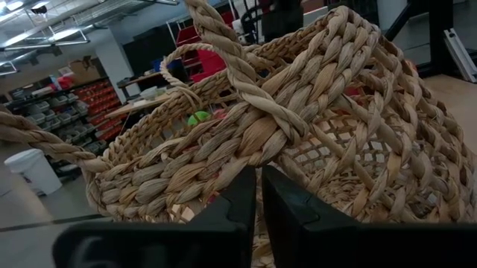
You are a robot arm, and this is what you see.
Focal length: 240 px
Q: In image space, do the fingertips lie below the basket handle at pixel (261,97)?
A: Yes.
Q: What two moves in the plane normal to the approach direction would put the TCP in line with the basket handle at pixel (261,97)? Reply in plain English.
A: 0.1 cm to the left and 3.4 cm up to line up with the basket handle at pixel (261,97).
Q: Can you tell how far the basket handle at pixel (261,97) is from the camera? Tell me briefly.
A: Somewhere near 11.3 cm.
